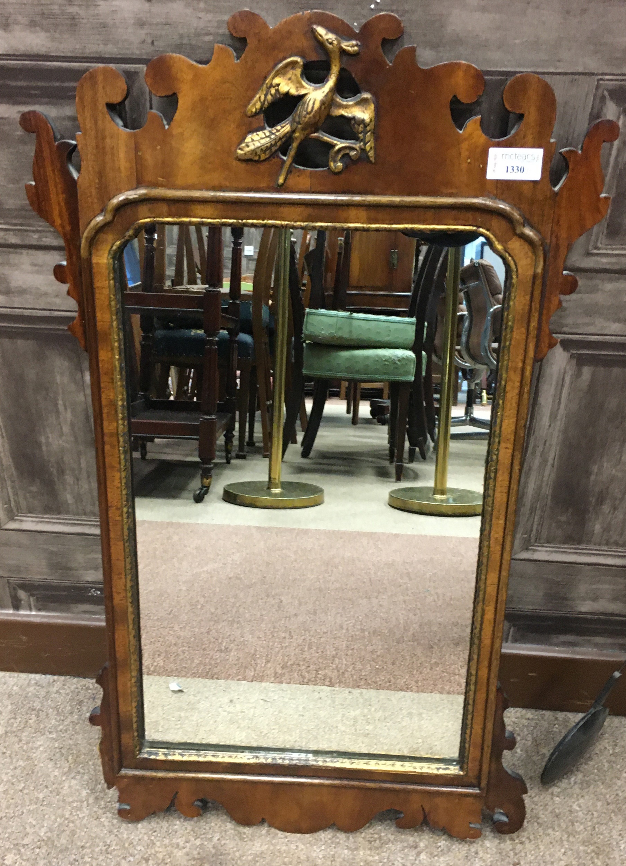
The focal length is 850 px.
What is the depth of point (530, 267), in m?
0.833
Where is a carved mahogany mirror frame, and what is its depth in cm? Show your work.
Position in the image: (343, 193)
Edges: (307, 830), (319, 17)
Size in pixels = sqrt((319 - 307)**2 + (830 - 17)**2) = 813 px
Real size ~ 79.5 cm
Depth = focal length * real size / size in pixels = 850 * 79.5 / 813 = 83.1 cm
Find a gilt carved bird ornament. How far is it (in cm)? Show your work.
Position in the image: (310, 111)
Edges: (238, 158), (359, 50)
Size in pixels = sqrt((359 - 238)**2 + (158 - 50)**2) = 162 px
Real size ~ 15.5 cm
Depth = focal length * real size / size in pixels = 850 * 15.5 / 162 = 81.3 cm
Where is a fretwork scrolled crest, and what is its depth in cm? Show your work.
Position in the image: (375, 118)
Edges: (77, 97), (600, 170)
Size in pixels = sqrt((600 - 77)**2 + (170 - 97)**2) = 528 px
Real size ~ 50.8 cm
Depth = focal length * real size / size in pixels = 850 * 50.8 / 528 = 81.8 cm
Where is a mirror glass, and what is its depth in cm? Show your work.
Position in the image: (341, 560)
Edges: (306, 231), (306, 759)
Size in pixels = 759 - 231 = 528 px
Real size ~ 62.8 cm
Depth = focal length * real size / size in pixels = 850 * 62.8 / 528 = 101.1 cm
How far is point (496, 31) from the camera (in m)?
0.948
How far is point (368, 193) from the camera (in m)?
0.827
